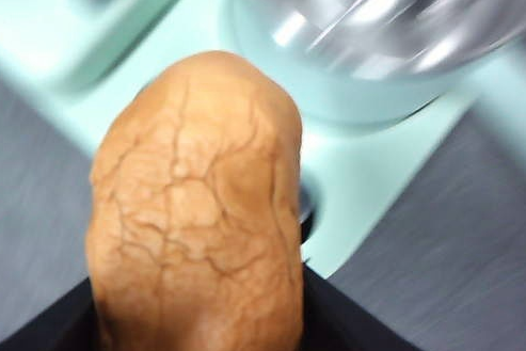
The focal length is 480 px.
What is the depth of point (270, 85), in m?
0.107
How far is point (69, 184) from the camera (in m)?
0.349
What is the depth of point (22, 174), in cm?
35.1
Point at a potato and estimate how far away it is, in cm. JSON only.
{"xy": [196, 243], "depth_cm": 9.0}
